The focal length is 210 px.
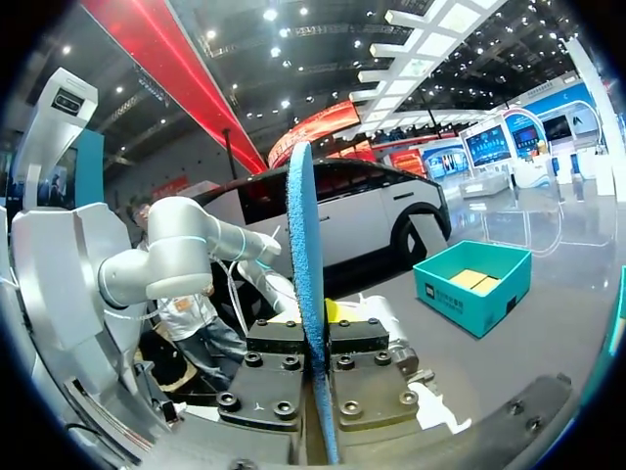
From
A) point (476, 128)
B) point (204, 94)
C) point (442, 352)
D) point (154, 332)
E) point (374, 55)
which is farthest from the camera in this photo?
point (476, 128)

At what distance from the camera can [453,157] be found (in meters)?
6.434

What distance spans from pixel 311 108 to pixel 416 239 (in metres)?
5.952

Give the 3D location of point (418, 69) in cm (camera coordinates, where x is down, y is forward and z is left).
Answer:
(-561.2, 514.2, -367.4)

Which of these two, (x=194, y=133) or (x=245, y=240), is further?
(x=194, y=133)

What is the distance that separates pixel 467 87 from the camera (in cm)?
575.8

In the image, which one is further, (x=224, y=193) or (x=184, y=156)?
(x=184, y=156)

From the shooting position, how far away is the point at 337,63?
16.082ft

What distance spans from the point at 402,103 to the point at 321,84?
3463 mm

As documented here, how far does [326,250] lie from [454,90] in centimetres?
921.5

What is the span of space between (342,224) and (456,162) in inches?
268.13

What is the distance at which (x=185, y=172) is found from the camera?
18.307 feet

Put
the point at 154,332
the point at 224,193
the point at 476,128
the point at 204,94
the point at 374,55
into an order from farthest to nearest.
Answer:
the point at 476,128 → the point at 374,55 → the point at 204,94 → the point at 224,193 → the point at 154,332

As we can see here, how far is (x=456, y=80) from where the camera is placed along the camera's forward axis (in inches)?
214.74

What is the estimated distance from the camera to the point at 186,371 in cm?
119.7

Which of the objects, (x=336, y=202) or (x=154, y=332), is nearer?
(x=154, y=332)

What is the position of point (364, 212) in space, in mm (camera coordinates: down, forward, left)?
(-175, 2681, -646)

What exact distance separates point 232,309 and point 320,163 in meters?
2.352

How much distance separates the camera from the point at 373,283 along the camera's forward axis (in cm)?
276.1

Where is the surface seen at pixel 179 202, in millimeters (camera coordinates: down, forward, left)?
(-46, 332, 258)

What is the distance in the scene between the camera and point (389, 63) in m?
5.118

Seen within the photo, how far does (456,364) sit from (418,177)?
2893mm

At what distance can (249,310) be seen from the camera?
2.604 m
